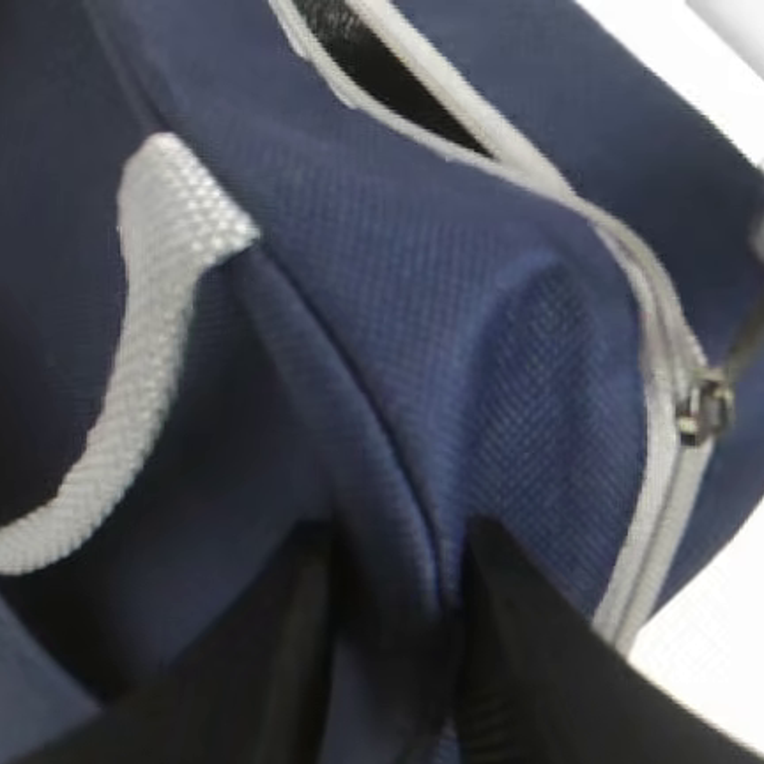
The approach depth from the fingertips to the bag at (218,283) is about 0.4 in.
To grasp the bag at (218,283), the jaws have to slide left.
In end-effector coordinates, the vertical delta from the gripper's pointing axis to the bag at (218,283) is 1.8 in up.
